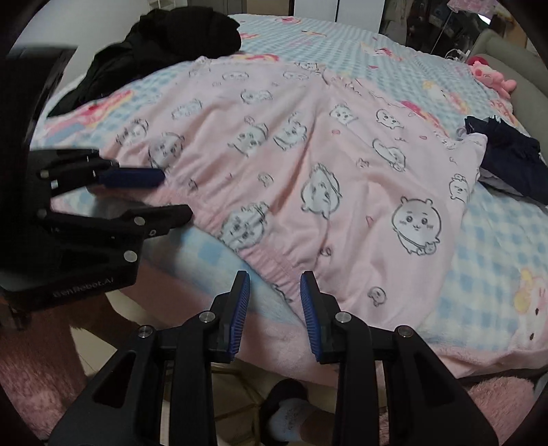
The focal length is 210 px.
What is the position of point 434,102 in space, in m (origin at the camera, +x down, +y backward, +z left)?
(-0.284, -0.318, -0.375)

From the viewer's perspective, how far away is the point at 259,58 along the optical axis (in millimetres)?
338

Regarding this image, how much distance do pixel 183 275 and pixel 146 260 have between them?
0.109 feet

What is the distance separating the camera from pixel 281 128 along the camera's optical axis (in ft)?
0.62

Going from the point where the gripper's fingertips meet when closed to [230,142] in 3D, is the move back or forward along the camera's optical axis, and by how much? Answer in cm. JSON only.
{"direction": "forward", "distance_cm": 4.5}

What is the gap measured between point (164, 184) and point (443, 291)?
0.23 metres

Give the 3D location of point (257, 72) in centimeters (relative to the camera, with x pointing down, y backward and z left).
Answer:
(-25.0, -28.2, 2.5)

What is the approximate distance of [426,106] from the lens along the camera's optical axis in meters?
0.30

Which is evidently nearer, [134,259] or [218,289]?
[134,259]

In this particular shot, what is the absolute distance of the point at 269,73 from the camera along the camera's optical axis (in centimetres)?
27.9

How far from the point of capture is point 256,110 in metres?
0.21

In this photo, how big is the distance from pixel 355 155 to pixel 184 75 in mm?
326

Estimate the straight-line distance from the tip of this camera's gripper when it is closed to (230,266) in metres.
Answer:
0.03

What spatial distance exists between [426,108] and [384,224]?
0.36 m

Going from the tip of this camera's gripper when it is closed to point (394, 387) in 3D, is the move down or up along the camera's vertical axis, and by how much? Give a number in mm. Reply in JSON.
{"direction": "down", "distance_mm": 17}

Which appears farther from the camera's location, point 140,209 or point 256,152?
point 256,152

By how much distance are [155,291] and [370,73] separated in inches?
21.06

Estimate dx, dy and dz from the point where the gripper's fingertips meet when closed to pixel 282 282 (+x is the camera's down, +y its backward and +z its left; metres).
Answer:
(-0.003, 0.011, -0.004)

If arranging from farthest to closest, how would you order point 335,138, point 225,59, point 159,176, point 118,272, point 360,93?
point 225,59 > point 360,93 > point 335,138 > point 159,176 > point 118,272

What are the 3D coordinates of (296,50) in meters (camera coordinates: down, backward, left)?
(-0.434, -0.393, -0.060)

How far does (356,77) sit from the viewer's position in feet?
1.03

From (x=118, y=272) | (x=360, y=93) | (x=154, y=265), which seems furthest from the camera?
(x=360, y=93)

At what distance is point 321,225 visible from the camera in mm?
132

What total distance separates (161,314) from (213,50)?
51.6 cm

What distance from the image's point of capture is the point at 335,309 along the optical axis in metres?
0.08

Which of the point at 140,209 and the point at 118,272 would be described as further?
the point at 140,209

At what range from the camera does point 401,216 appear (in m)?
0.13
